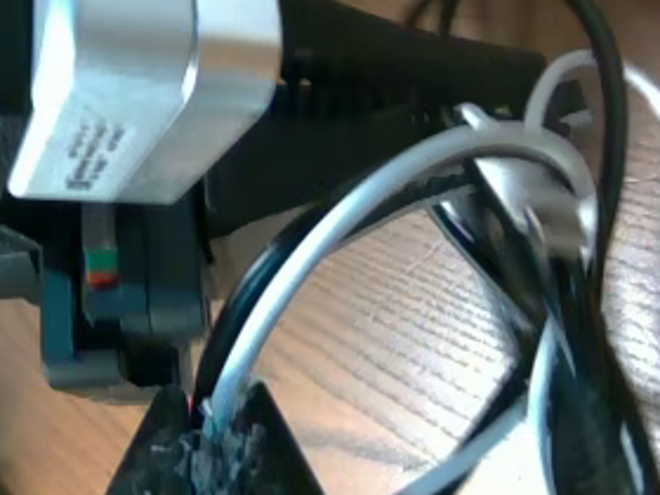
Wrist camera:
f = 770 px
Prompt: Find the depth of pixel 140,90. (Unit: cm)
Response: 7.6 centimeters

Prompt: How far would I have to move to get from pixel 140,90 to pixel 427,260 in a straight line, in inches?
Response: 8.0 inches

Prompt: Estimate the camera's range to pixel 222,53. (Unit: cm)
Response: 7.6 centimeters

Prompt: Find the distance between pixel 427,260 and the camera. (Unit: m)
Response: 0.272 meters

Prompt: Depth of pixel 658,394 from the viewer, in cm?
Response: 23.7 centimeters

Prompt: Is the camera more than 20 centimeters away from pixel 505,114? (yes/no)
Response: No

